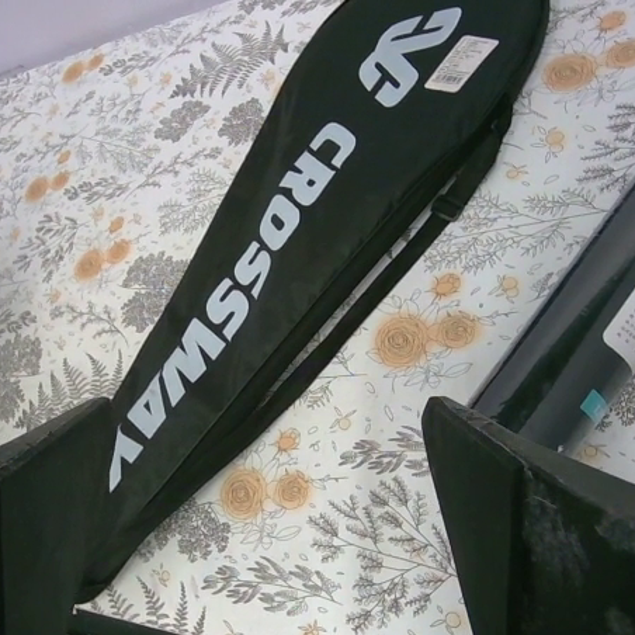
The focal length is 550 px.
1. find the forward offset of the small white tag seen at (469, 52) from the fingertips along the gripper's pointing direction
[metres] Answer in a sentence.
The approach depth from the fingertips to the small white tag seen at (469, 52) is about 0.402 metres.
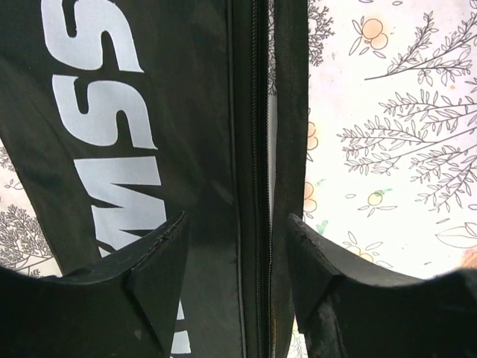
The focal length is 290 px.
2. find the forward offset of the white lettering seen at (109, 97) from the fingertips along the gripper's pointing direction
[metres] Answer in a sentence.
The approach depth from the fingertips to the white lettering seen at (109, 97) is about 0.056 metres.
